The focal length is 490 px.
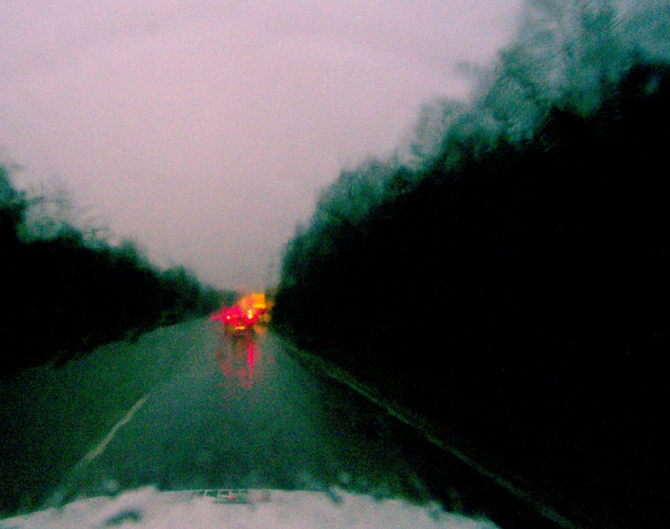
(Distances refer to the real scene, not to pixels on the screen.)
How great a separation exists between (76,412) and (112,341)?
1607cm

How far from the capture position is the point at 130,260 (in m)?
51.9

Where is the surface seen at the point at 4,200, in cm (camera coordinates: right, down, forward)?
(-1399, -276, 1824)

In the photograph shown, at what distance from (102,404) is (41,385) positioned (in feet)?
10.0

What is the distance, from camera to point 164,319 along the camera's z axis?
42138mm

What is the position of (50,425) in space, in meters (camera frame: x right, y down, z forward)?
(-3.76, 2.10, 5.62)

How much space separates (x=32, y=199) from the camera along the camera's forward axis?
2407cm

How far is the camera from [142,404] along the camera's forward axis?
282 inches

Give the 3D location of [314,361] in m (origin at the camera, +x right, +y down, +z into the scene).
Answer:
(-0.71, 2.73, 13.82)

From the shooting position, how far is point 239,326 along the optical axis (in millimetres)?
24688

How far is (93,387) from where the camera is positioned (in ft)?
27.7

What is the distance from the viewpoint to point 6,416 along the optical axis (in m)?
5.97

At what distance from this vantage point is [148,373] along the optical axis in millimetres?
10867

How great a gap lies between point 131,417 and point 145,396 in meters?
1.37

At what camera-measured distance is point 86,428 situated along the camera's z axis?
562cm
